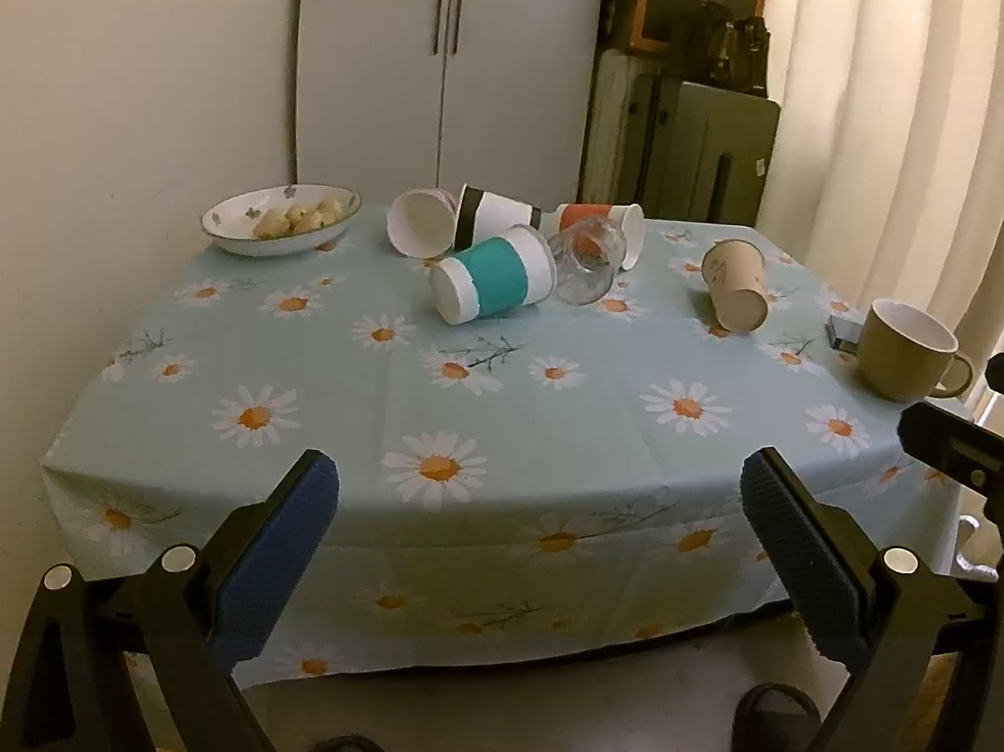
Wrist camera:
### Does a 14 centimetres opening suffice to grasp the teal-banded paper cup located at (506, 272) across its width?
Yes.

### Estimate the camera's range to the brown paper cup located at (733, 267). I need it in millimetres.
The camera is 468 millimetres from the brown paper cup located at (733, 267).

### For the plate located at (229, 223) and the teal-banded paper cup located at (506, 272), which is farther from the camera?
The plate.

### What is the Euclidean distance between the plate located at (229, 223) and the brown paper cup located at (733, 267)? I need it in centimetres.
roughly 59.1 centimetres

